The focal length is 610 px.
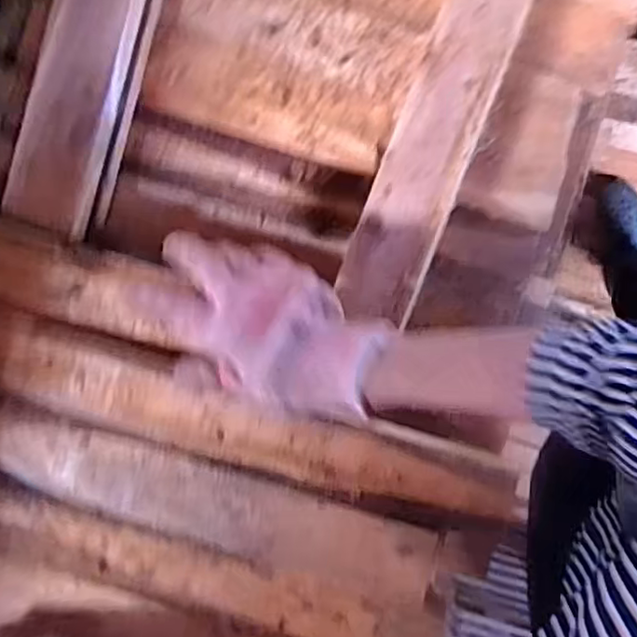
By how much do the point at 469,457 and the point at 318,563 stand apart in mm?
148

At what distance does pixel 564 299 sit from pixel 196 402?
86.3cm

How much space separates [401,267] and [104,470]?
0.928ft

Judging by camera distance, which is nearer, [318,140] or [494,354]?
[494,354]

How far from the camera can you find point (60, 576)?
579 millimetres

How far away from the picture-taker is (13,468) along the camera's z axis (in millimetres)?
560

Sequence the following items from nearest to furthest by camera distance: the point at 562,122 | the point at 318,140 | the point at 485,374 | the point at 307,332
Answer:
the point at 485,374 → the point at 307,332 → the point at 562,122 → the point at 318,140

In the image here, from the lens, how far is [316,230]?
21.47 inches

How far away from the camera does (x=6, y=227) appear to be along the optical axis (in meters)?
0.549

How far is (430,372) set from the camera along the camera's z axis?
383 millimetres

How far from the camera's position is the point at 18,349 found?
548 millimetres

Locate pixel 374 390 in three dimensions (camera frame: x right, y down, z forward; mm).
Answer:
(40, 45, 401)

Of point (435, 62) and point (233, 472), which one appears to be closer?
point (435, 62)

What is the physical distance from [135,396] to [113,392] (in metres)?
0.018

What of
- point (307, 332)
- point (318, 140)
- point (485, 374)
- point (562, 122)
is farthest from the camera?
point (318, 140)

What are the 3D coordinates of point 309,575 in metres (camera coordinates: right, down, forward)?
(0.001, 0.197, 0.515)

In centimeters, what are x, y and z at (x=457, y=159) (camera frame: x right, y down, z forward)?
(11.3, -12.8, 46.9)

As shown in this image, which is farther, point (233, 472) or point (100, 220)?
point (100, 220)

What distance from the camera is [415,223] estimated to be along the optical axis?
0.483 meters

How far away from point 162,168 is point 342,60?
0.605 ft

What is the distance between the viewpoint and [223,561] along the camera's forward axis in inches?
21.12

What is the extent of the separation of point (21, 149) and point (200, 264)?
0.211m

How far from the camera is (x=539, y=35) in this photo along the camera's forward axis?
0.475 meters
